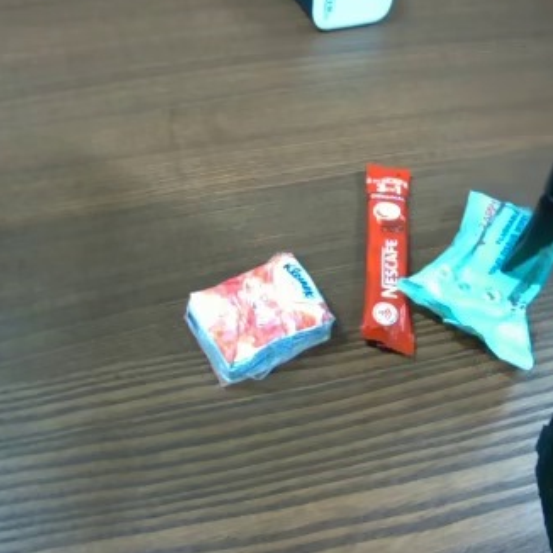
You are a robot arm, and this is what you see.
Sorting the package at (260,318) and the red-and-white packet at (387,321) by pixel x in ascending order, which comes first, the red-and-white packet at (387,321) or the package at (260,318)?
[a] the package
[b] the red-and-white packet
a
Would a coin placed midway between the red-and-white packet at (387,321) and the package at (260,318) be on the left of the package at (260,318) in the photo?
[a] no
[b] yes
a
